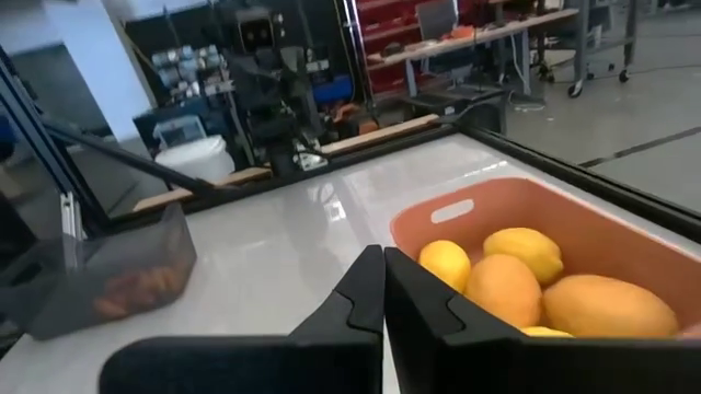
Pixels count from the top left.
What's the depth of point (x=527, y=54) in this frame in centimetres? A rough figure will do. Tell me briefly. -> Roughly 338 cm.
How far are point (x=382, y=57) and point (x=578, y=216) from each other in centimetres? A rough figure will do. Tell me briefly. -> Just about 339 cm.
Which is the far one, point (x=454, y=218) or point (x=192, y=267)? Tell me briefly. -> My answer is point (x=192, y=267).
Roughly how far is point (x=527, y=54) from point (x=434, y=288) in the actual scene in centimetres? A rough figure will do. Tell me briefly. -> I get 395 cm.
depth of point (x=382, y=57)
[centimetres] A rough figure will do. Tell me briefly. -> I'd say 339 cm.
